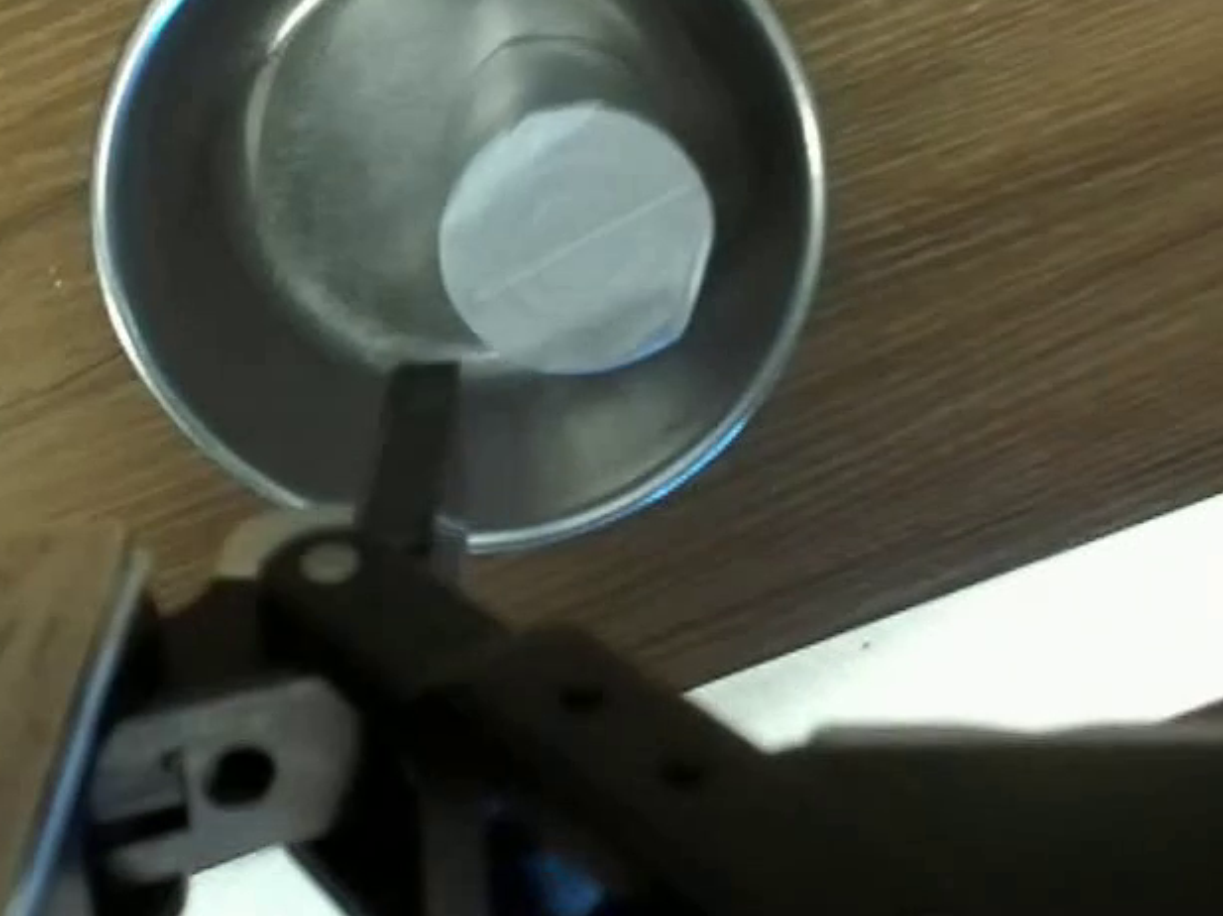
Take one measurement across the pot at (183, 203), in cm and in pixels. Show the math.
Actual size ≈ 13.1 cm
Opposite edges: (106, 102), (819, 275)
Size in the image = √((819 − 106)² + (275 − 102)²) = 734 px
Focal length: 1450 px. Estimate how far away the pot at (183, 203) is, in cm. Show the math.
Depth = focal length × actual size ÷ size in the image = 1450 × 13.1 ÷ 734 = 25.9 cm
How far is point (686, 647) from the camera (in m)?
0.315
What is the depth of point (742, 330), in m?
0.274
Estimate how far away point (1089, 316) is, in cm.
29.8
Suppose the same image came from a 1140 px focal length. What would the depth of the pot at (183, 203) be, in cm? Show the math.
Depth = focal length × actual size ÷ size in the image = 1140 × 13.1 ÷ 734 = 20.3 cm
